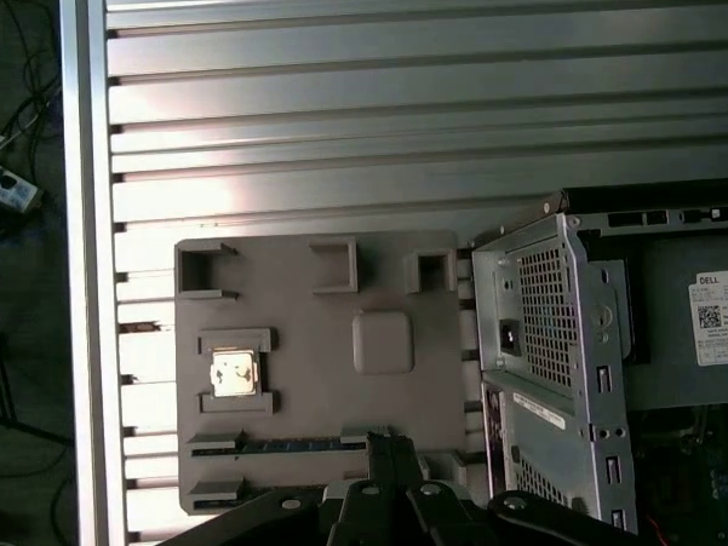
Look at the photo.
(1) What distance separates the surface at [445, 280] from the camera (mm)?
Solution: Approx. 352 mm.
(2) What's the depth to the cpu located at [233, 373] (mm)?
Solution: Approx. 350 mm.
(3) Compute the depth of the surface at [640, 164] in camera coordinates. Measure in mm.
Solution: Approx. 389 mm.
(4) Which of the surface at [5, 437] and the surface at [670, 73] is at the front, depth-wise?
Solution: The surface at [670, 73].
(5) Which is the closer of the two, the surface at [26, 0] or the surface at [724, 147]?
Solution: The surface at [724, 147].
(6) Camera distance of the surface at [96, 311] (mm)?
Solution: Approx. 373 mm.
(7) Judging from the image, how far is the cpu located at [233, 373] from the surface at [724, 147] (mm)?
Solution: Approx. 433 mm.
